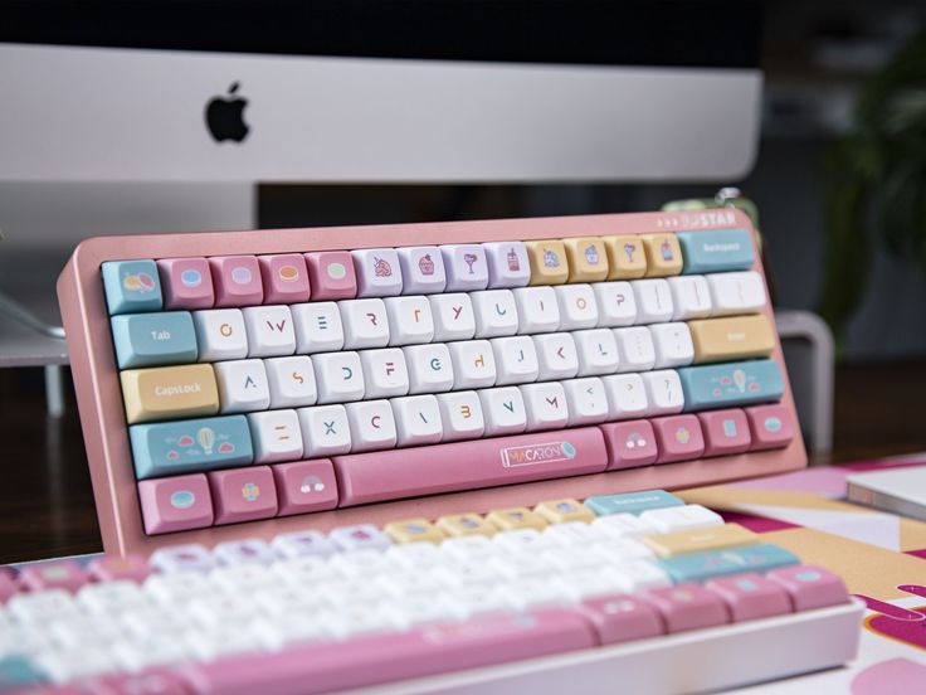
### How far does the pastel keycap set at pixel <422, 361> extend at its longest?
about 28.4 centimetres

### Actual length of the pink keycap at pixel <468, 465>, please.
about 10.9 centimetres

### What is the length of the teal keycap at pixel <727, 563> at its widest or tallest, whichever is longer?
about 4.7 centimetres

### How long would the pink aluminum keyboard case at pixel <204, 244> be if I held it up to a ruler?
about 27.9 centimetres

